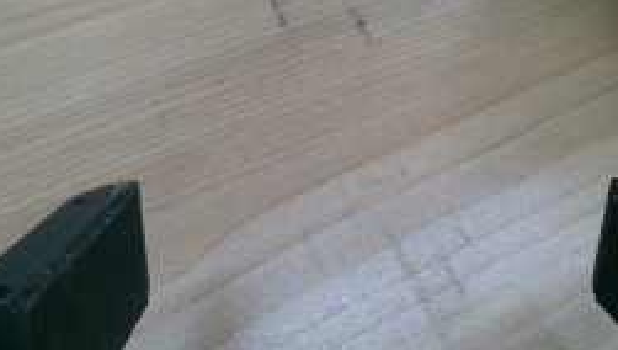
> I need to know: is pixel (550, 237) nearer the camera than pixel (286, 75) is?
yep
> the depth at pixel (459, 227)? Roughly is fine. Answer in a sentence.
The distance between the lens and pixel (459, 227) is 130 millimeters.
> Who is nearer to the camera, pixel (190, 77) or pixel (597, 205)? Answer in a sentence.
Checking pixel (190, 77) against pixel (597, 205), the one with less depth is pixel (597, 205).
